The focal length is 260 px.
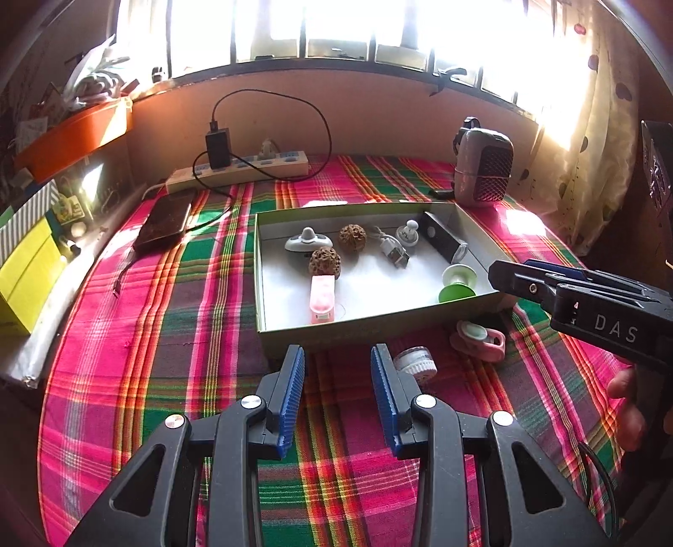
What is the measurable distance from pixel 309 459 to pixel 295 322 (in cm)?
10.4

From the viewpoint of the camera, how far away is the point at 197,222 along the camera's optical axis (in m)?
0.301

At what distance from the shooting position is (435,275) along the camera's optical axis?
0.809ft

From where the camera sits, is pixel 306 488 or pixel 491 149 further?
pixel 491 149

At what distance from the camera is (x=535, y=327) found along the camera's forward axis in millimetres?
204

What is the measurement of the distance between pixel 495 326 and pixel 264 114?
20.74 inches

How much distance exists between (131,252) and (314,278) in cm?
25.1

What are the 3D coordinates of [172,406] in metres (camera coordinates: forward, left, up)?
(0.142, 0.116, -0.085)

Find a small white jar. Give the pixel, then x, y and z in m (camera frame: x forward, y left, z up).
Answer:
(415,364), at (0.152, -0.049, -0.049)

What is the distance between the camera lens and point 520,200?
64.4cm

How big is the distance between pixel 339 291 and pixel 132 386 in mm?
194

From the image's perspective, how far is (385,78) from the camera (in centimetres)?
40.0

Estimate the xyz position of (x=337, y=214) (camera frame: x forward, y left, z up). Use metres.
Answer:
(0.270, -0.001, 0.076)

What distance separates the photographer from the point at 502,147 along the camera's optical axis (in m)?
0.299

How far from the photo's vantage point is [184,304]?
0.680 ft

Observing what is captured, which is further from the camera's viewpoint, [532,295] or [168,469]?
[532,295]

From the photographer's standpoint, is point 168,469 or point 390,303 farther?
point 390,303

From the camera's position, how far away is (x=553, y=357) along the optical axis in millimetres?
179
